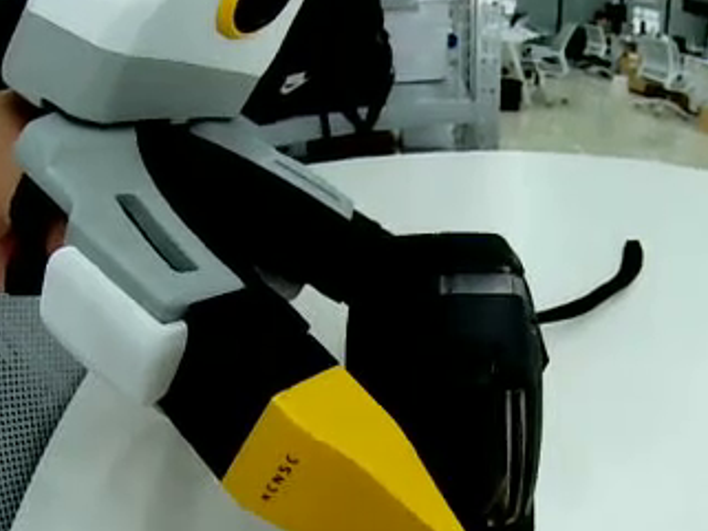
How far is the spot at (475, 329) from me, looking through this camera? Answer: ~9.6 centimeters
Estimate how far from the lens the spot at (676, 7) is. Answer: ~371.6 centimeters
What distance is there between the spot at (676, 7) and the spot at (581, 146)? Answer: ~321.9 centimeters
